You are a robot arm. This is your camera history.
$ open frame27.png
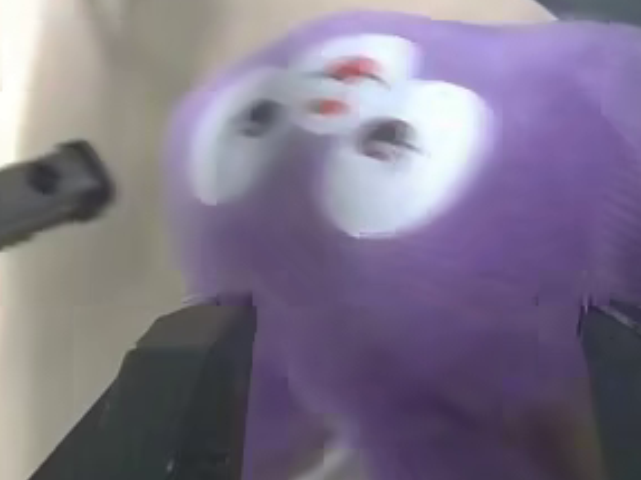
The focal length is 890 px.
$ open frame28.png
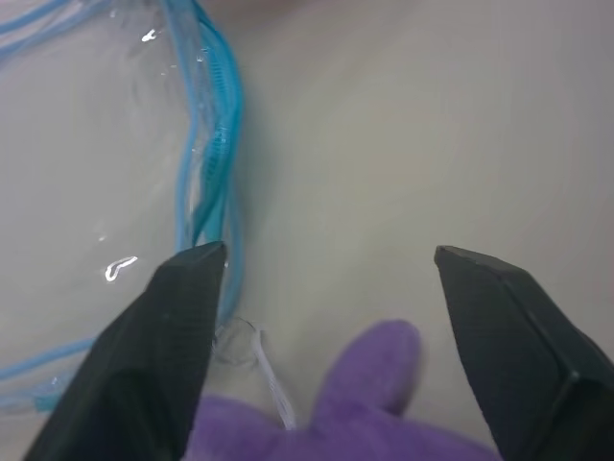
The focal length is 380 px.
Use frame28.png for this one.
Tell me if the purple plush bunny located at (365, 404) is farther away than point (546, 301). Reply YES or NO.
YES.
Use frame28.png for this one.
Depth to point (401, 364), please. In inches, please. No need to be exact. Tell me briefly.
Looks like 5 inches.
